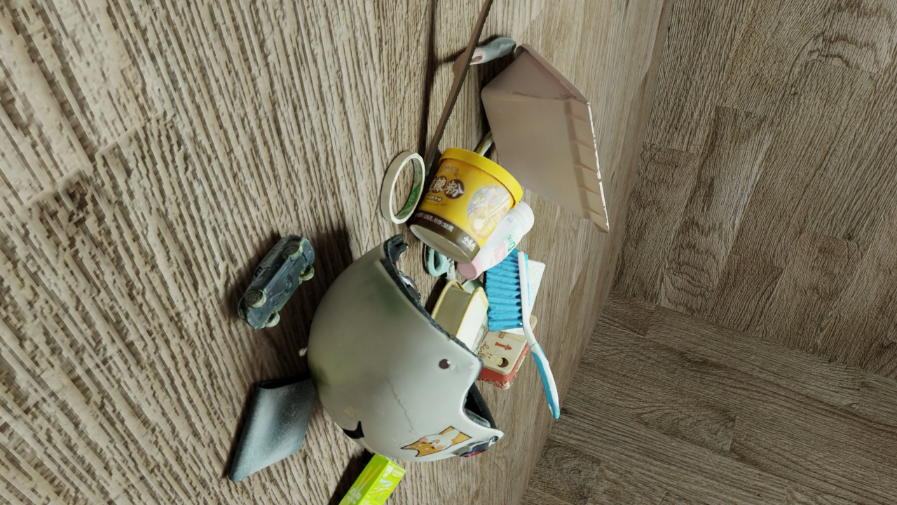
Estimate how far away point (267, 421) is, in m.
0.656
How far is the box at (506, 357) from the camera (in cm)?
137.5
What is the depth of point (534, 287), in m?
1.307
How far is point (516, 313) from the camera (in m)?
1.056
